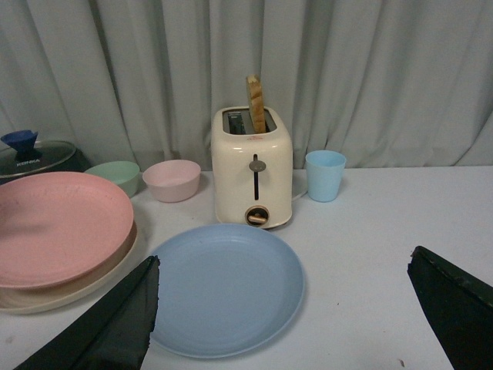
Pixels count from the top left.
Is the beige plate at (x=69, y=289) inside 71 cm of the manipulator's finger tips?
Yes
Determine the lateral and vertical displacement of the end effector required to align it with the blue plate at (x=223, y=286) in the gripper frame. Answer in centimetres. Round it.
Left by 4 cm; down by 26 cm
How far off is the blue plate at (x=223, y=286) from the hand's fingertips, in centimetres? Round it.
Approximately 34 cm
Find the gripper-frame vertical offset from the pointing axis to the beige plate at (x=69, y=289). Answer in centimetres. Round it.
Down by 25 cm
